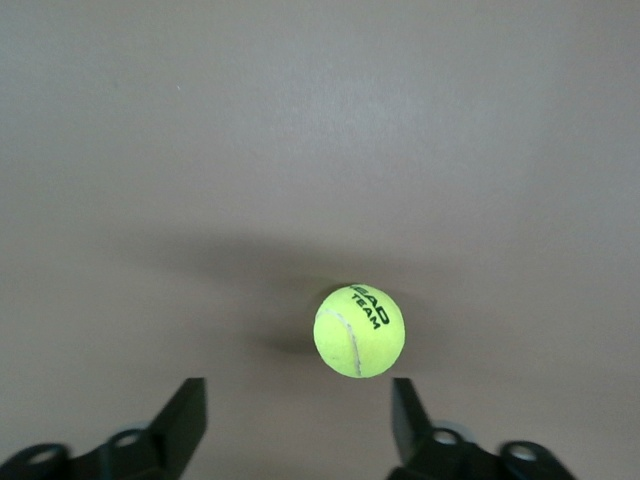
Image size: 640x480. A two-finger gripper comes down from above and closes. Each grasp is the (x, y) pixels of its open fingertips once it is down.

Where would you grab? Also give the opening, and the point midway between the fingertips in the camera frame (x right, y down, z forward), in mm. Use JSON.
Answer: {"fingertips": [[300, 338], [415, 313]], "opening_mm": 86, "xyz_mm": [25, 61, 287]}

